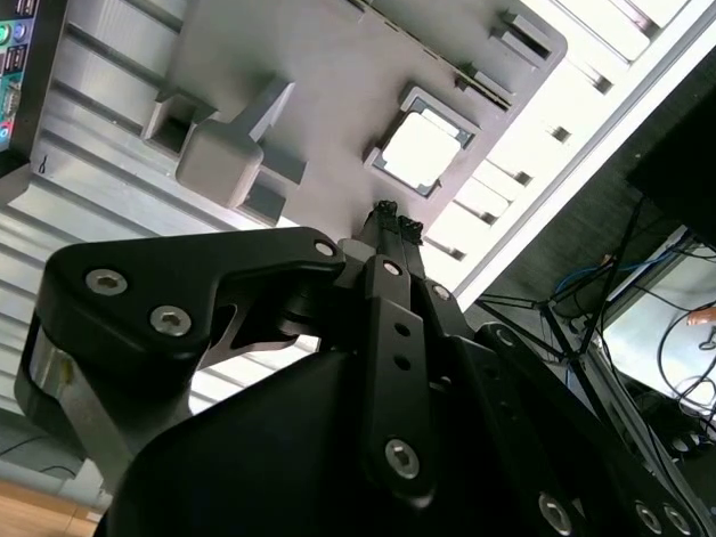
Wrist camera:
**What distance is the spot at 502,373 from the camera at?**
3.7 inches.

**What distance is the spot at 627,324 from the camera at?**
51.9 inches.

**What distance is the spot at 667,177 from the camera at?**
43.8 inches.

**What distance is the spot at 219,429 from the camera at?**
2.5 inches.

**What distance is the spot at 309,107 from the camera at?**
12.2 inches.

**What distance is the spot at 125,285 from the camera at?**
3.0 inches.

